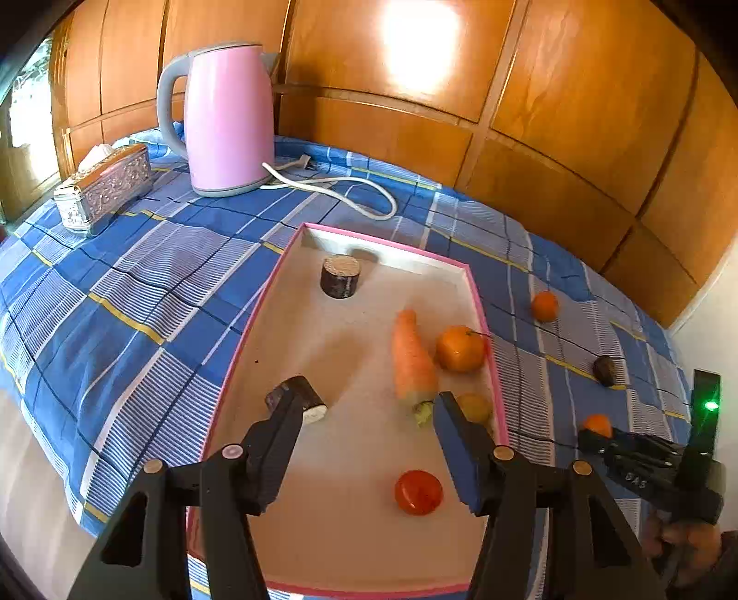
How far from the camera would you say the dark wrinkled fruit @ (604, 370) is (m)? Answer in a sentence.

The range from the camera to the dark wrinkled fruit @ (604, 370) is 0.263 meters.

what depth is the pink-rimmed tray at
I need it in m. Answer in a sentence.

The distance from the camera to the pink-rimmed tray is 0.299 meters.

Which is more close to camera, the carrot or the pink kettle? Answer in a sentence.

Of the carrot and the pink kettle, the one in front from the camera's view is the carrot.

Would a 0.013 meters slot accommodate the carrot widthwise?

nope

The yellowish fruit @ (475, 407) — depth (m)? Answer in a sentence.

The image puts the yellowish fruit @ (475, 407) at a depth of 0.190 meters.

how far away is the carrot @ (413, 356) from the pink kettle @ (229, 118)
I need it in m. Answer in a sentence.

A straight line from the pink kettle to the carrot would be 0.381 meters long.

